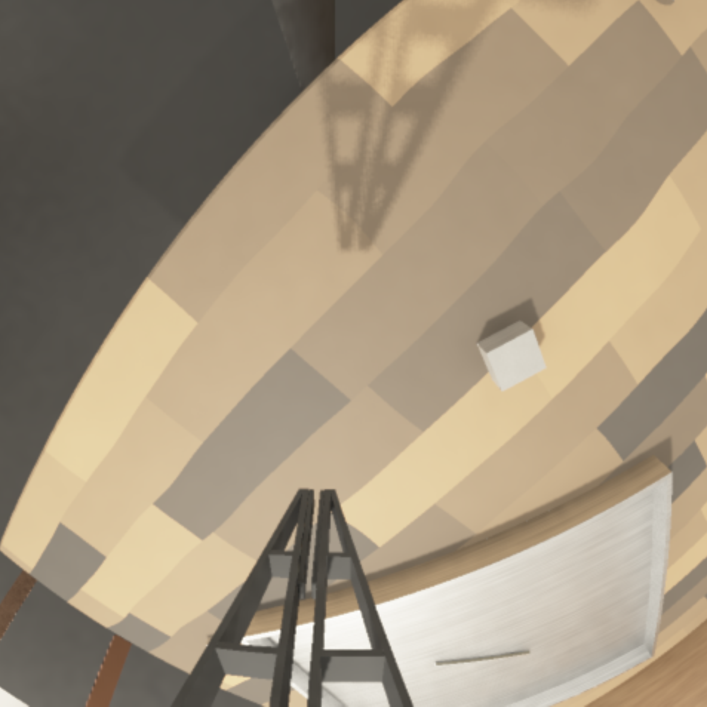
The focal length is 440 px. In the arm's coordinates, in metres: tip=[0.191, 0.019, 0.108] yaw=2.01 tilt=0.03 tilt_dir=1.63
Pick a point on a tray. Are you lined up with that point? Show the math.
Tray: pixel (513, 606)
Spot straight below the gripper: (324, 386)
Offset right in the picture ≈ 0.133 m
Offset up in the picture ≈ -0.181 m
Picture right, in the arm's axes = (cos(yaw), sin(yaw)) = (cos(2.01), sin(2.01)) = (-0.425, 0.905)
Picture up, in the arm's axes = (-sin(yaw), cos(yaw)) = (-0.905, -0.425)
Move = offset right · picture right + offset up · picture up = 0.133 · (-0.425, 0.905) + (-0.181) · (-0.905, -0.425) = (0.107, 0.197) m
Target = tip + move = (0.191, 0.019) + (0.107, 0.197) = (0.298, 0.216) m
Distance to move = √(0.107² + 0.197²) = 0.224 m
Lined up (within 0.02 m)? 0.224 ≥ 0.02, so no
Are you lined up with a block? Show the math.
Block: pixel (512, 354)
Spot straight below the gripper: (324, 386)
Offset right in the picture ≈ 0.086 m
Offset up in the picture ≈ 0.020 m
Picture right, in the arm's axes = (cos(yaw), sin(yaw)) = (cos(2.01), sin(2.01)) = (-0.425, 0.905)
Picture up, in the arm's axes = (-sin(yaw), cos(yaw)) = (-0.905, -0.425)
Move = offset right · picture right + offset up · picture up = 0.086 · (-0.425, 0.905) + 0.020 · (-0.905, -0.425) = (-0.055, 0.069) m
Target = tip + move = (0.191, 0.019) + (-0.055, 0.069) = (0.136, 0.088) m
Distance to move = √((-0.055)² + 0.069²) = 0.088 m
Lined up (within 0.02 m)? 0.088 ≥ 0.02, so no
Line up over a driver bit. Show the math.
Driver bit: pixel (482, 658)
Spot straight below the gripper: (324, 386)
Offset right in the picture ≈ 0.122 m
Offset up in the picture ≈ -0.249 m
Picture right, in the arm's axes = (cos(yaw), sin(yaw)) = (cos(2.01), sin(2.01)) = (-0.425, 0.905)
Picture up, in the arm's axes = (-sin(yaw), cos(yaw)) = (-0.905, -0.425)
Move = offset right · picture right + offset up · picture up = 0.122 · (-0.425, 0.905) + (-0.249) · (-0.905, -0.425) = (0.173, 0.216) m
Target = tip + move = (0.191, 0.019) + (0.173, 0.216) = (0.364, 0.235) m
Distance to move = √(0.173² + 0.216²) = 0.277 m
Lined up before moving (within 0.02 m)? 0.277 ≥ 0.02, so no
